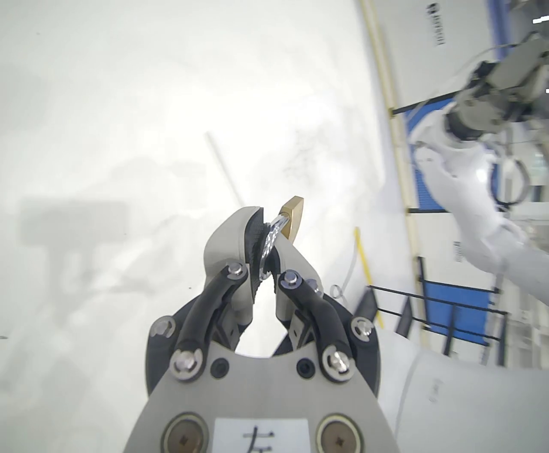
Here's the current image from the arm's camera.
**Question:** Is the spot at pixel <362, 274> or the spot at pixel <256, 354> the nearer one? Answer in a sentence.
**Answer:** I'd say the spot at pixel <256, 354>.

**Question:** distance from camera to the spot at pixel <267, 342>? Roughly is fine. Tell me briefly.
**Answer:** 1 foot, roughly.

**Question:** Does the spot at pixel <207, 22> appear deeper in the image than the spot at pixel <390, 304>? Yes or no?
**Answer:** No.

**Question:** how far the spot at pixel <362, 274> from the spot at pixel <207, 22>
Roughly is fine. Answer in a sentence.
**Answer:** My estimate is 8 feet.

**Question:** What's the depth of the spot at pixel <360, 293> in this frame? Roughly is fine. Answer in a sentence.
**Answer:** I'd say 7 feet.

